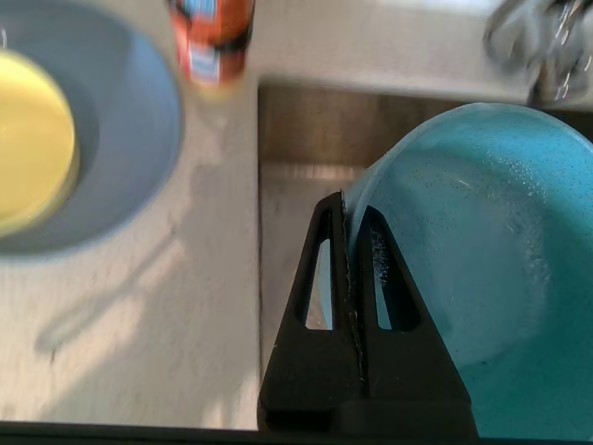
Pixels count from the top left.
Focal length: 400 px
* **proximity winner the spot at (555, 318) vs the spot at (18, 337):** the spot at (555, 318)
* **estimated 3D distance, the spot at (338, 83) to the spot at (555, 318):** 293 mm
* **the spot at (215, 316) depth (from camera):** 299 mm
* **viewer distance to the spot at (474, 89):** 403 mm
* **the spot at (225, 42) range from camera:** 270 mm
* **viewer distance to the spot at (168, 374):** 283 mm
